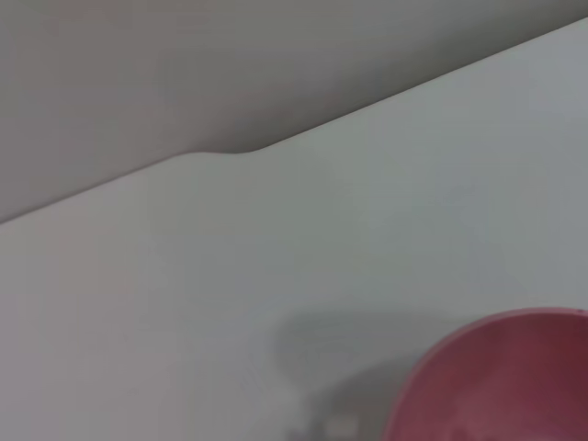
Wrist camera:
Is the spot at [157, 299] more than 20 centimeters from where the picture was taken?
Yes

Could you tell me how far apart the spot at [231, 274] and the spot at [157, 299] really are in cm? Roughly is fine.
~5 centimeters

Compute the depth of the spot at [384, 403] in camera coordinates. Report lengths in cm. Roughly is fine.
~30 centimeters

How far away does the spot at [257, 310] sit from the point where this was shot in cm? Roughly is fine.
~33 centimeters

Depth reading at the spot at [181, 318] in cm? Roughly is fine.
~34 centimeters

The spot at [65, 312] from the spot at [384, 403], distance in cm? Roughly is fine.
~20 centimeters

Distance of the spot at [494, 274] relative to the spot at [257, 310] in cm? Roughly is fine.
~14 centimeters

